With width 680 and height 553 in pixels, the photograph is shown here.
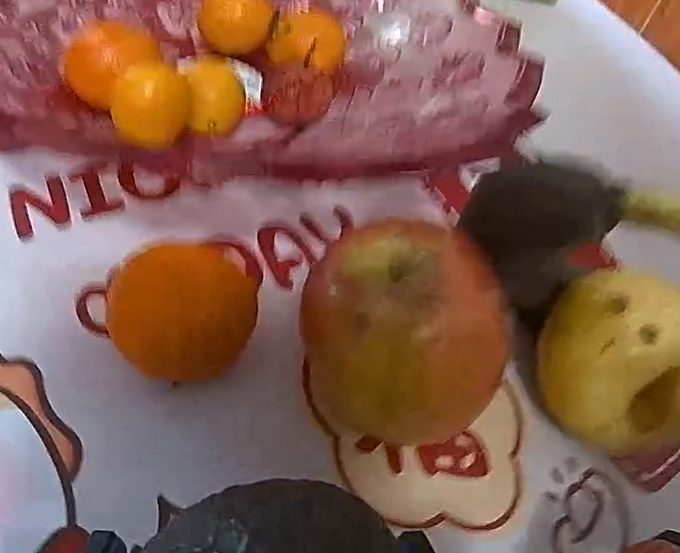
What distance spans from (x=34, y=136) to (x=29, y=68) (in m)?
0.12

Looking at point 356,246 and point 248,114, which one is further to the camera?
point 248,114

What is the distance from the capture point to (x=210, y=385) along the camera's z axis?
0.18 metres

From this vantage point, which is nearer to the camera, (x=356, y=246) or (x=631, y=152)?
(x=356, y=246)

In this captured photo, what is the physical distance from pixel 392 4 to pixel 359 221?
5.87 inches

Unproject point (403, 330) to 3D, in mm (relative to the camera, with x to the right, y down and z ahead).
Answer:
(17, 14, 147)

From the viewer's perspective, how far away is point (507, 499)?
184 millimetres

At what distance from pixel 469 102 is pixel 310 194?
0.08 m

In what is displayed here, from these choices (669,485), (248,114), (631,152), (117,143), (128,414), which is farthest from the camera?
(631,152)

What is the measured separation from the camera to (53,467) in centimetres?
14.5

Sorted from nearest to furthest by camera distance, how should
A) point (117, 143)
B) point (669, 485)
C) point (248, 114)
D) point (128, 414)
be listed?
point (117, 143) → point (128, 414) → point (669, 485) → point (248, 114)

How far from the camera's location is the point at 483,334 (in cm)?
15.5

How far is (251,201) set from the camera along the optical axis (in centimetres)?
23.1

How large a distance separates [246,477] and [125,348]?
0.05m

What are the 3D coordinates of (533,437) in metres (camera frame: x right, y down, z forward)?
(0.076, 0.058, 0.203)

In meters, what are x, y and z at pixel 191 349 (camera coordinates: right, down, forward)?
(-0.041, 0.020, 0.153)

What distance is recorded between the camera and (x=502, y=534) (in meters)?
0.17

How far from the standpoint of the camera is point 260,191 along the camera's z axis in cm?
23.6

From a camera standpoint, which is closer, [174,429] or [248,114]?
[174,429]

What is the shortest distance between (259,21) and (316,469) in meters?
0.22

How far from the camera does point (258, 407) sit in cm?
17.7

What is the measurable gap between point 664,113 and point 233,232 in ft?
1.51

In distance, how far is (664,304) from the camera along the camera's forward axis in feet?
0.56
